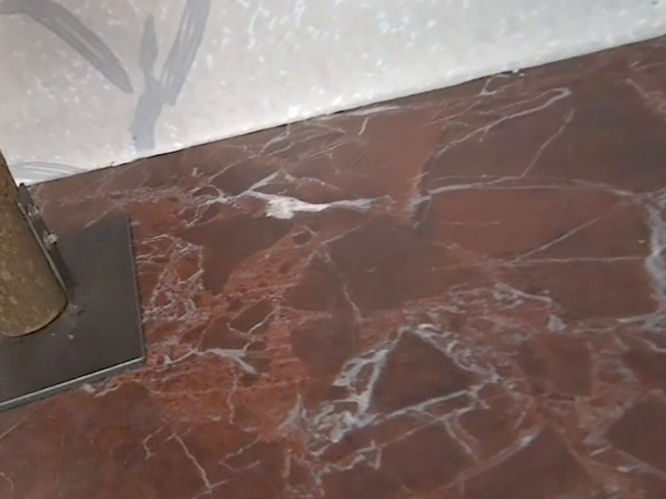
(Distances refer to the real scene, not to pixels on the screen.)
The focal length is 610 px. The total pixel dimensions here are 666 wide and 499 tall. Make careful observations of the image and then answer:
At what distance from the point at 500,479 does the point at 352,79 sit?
1.061 ft

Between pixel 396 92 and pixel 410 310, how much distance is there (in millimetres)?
237

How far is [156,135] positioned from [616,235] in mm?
332

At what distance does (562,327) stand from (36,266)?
10.28 inches

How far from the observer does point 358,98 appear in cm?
52.0

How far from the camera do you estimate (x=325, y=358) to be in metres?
0.31

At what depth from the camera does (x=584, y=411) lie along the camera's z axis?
28.5 cm

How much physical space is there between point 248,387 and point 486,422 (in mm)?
99

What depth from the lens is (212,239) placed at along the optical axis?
1.298 feet

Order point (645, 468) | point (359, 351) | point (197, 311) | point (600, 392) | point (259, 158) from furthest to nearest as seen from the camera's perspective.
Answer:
point (259, 158) → point (197, 311) → point (359, 351) → point (600, 392) → point (645, 468)

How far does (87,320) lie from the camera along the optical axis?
0.35 meters

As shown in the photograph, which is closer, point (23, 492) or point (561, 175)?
point (23, 492)

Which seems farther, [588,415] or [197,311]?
[197,311]

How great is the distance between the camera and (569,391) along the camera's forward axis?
11.50 inches

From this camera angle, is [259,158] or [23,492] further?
[259,158]

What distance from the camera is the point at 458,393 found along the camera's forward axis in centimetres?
29.5

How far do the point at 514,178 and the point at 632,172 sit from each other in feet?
0.17

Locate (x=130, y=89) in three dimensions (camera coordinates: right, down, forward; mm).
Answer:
(-168, -127, 495)

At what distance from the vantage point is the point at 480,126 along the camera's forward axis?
43.8cm

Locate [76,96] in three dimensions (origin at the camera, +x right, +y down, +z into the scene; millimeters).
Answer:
(-217, -124, 491)

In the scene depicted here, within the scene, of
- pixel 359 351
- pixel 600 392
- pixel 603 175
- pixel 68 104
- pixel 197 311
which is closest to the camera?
pixel 600 392

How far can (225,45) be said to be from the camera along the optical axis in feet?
1.59

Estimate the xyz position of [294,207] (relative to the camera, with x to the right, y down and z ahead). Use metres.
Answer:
(-0.027, -0.025, 0.407)
